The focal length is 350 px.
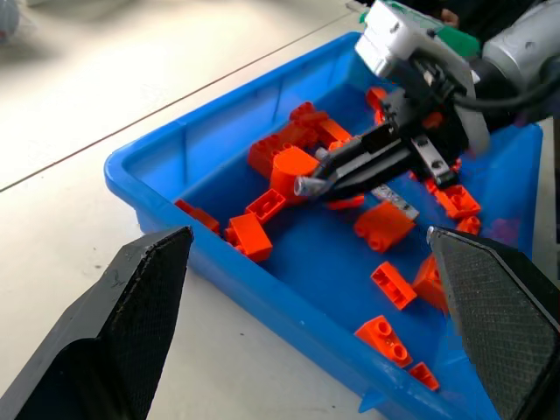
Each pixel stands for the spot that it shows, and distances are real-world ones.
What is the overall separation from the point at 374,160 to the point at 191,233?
16.9 centimetres

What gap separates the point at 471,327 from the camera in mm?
78

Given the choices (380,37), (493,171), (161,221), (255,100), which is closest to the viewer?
(161,221)

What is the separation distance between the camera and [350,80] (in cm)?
40.6

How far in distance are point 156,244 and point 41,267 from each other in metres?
0.156

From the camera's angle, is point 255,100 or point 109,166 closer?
point 109,166

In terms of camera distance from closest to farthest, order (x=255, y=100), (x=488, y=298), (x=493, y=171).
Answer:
1. (x=488, y=298)
2. (x=255, y=100)
3. (x=493, y=171)

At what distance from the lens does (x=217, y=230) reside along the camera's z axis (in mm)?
220

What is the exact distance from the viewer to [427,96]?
0.659 ft

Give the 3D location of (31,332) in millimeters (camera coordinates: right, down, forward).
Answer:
(-122, 59, 167)

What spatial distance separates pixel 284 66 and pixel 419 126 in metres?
0.128

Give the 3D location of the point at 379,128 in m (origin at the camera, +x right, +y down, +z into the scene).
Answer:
(0.070, -0.059, 0.240)

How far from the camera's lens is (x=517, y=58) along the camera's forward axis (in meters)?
0.208

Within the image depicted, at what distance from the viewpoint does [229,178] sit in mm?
264

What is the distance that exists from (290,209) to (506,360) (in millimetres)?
196

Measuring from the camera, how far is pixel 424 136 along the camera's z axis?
0.710 feet

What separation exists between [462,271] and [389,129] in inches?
6.76

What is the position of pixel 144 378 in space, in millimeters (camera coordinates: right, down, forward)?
(-27, 33, 68)

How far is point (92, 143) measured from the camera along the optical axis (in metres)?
0.253

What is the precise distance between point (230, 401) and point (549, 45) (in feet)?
0.891

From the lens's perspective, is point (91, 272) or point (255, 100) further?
point (255, 100)

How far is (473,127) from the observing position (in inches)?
8.14

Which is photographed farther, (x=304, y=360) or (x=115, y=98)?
(x=115, y=98)
